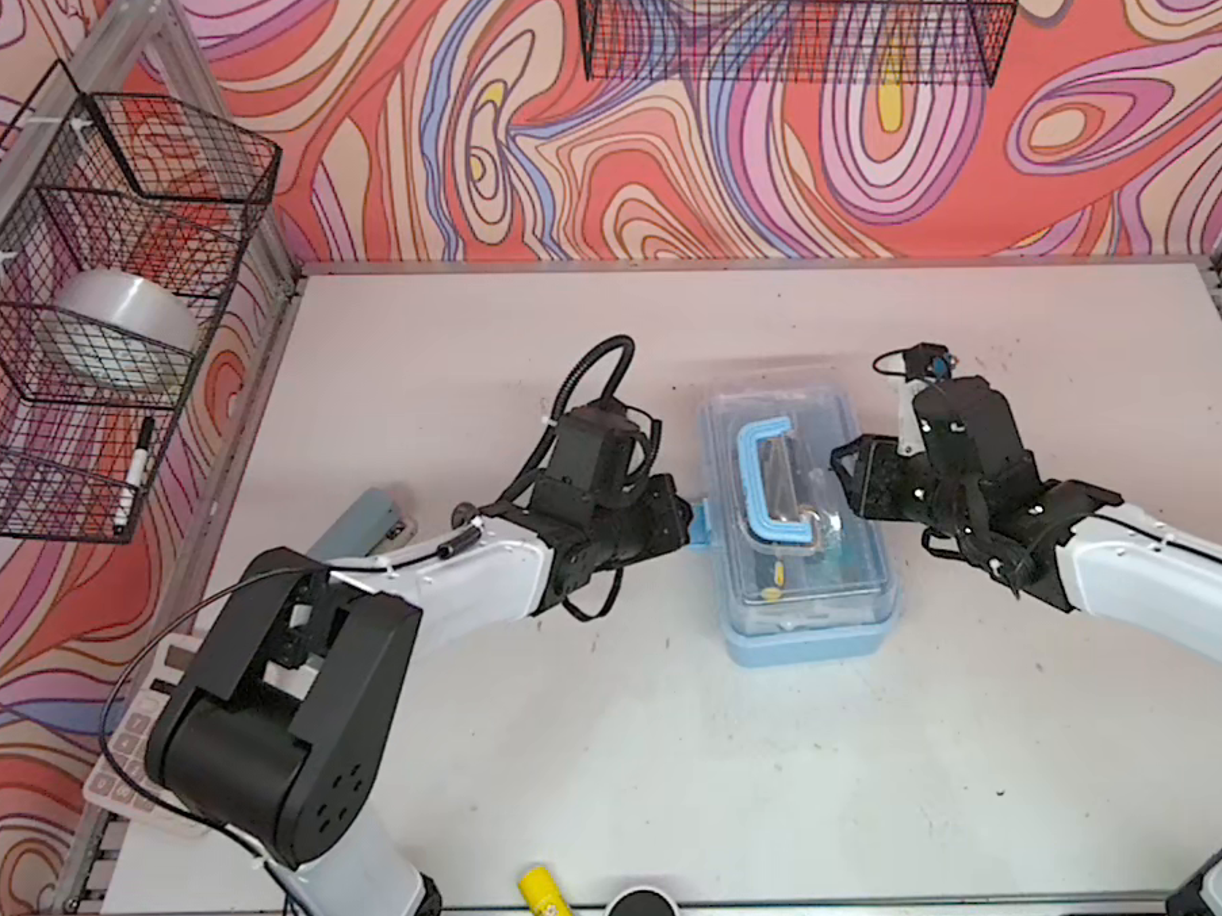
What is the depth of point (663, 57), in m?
1.070
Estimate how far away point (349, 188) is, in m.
1.182
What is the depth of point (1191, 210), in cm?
123.7
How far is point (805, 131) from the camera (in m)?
1.142
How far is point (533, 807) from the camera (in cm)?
84.7
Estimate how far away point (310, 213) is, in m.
1.212
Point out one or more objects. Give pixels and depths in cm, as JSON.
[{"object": "yellow glue stick", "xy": [539, 884], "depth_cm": 77.2}, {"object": "grey duct tape roll", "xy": [141, 303], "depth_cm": 75.1}]
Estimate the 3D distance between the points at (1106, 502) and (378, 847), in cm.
50.4
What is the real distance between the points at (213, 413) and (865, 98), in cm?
81.1
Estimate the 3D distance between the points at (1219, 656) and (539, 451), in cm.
48.1
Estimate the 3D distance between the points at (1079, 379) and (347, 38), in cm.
88.4
